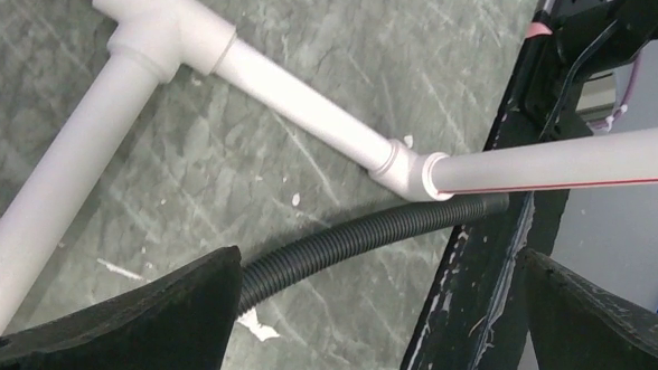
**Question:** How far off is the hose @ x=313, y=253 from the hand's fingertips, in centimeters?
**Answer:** 16.7 cm.

